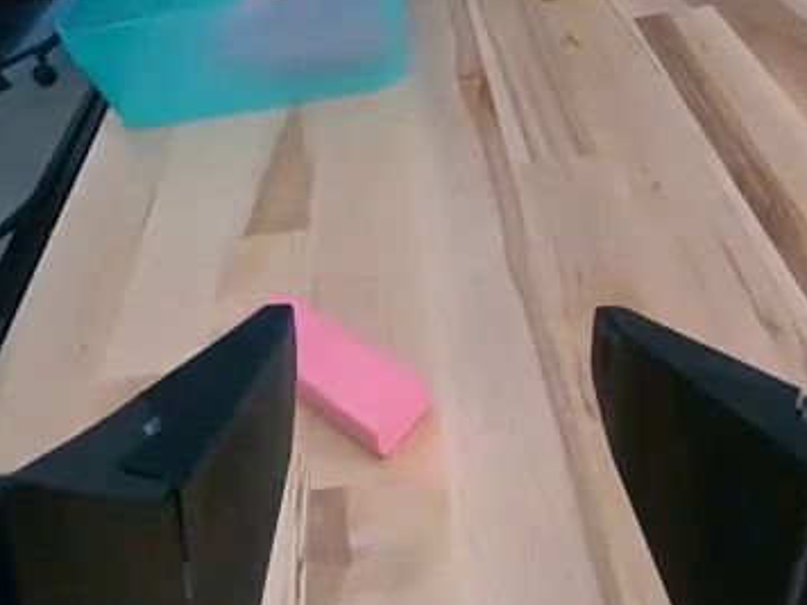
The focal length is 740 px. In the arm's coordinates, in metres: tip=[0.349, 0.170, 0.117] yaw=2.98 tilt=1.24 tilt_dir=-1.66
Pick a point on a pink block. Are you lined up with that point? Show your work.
Pink block: at (361, 388)
Spot straight below the gripper: below the image
Error right in the image ≈ -0.046 m
Error up in the image ≈ 0.079 m
Image right, in the arm's axes = (cos(yaw), sin(yaw)) = (cos(2.98), sin(2.98)) = (-0.987, 0.161)
Image up, in the arm's axes = (-sin(yaw), cos(yaw)) = (-0.161, -0.987)
Move = error right × image right + error up × image up = -0.046 × (-0.987, 0.161) + 0.079 × (-0.161, -0.987) = (0.033, -0.085) m
Goal = tip + move = (0.349, 0.170) + (0.033, -0.085) = (0.382, 0.085) m
Length of the move = √(0.033² + (-0.085)²) = 0.091 m
Lined up (within 0.02 m)? 0.091 ≥ 0.02, so no
